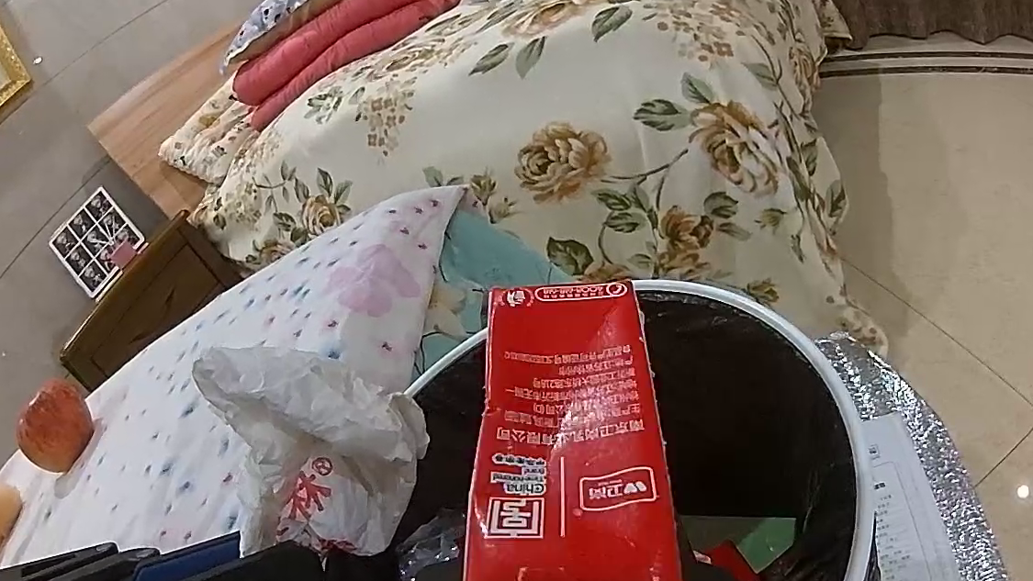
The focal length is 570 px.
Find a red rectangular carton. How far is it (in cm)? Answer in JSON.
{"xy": [573, 496], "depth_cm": 8.4}
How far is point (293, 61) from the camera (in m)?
1.127
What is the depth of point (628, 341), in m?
0.110
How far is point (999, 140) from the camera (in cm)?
85.6
